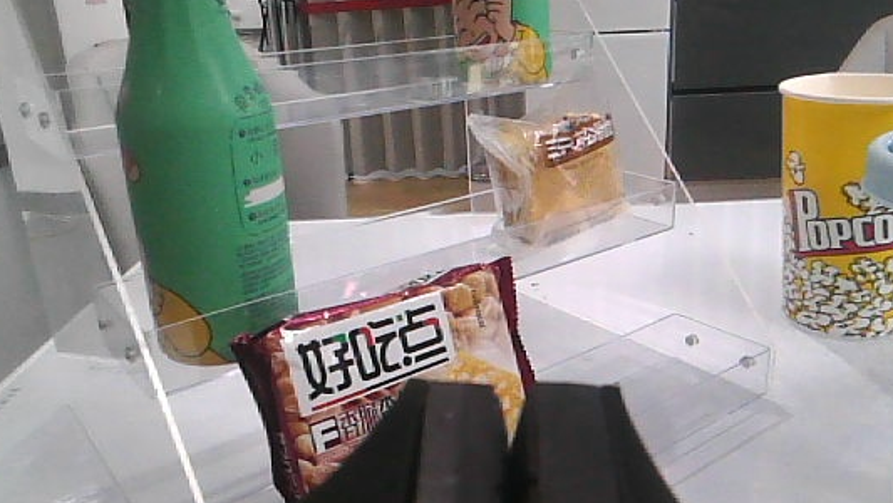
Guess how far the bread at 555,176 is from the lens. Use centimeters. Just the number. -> 48
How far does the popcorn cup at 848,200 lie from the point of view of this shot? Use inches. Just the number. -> 22
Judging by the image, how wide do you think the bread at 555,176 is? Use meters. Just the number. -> 0.08
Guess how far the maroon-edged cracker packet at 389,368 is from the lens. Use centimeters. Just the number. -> 37
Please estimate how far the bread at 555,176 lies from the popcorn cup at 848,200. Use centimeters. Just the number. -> 22
